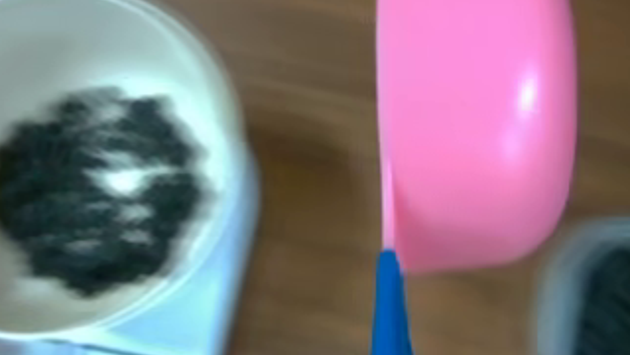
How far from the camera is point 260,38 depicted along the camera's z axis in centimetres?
43.2

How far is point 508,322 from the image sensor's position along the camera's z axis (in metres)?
0.376

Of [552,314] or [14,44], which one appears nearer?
[552,314]

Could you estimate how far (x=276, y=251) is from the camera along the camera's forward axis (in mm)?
397

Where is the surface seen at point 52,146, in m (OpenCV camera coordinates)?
(-0.139, -0.016, 0.368)

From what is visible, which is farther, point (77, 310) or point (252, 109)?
point (252, 109)

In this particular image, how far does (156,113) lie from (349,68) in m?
0.126

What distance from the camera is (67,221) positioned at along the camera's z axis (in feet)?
1.170

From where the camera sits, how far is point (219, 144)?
14.33 inches

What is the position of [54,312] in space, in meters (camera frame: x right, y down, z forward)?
(-0.129, 0.068, 0.338)

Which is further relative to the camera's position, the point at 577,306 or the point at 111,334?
the point at 111,334

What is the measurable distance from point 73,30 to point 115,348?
0.560 feet

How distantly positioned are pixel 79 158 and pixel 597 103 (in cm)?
31.8

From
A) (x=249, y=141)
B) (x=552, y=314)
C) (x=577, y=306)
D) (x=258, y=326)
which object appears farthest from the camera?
(x=249, y=141)

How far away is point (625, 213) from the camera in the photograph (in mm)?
386

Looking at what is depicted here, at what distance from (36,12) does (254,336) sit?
20.7 centimetres

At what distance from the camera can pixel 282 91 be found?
422 millimetres

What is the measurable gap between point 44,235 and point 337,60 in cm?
20.2

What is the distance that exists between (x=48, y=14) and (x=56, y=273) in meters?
0.131

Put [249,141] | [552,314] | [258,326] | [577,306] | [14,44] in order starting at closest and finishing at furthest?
[552,314]
[577,306]
[14,44]
[258,326]
[249,141]

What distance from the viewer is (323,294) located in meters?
0.389

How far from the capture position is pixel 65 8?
33.7 cm

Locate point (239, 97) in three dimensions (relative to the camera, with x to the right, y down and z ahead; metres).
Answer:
(-0.046, -0.050, 0.423)
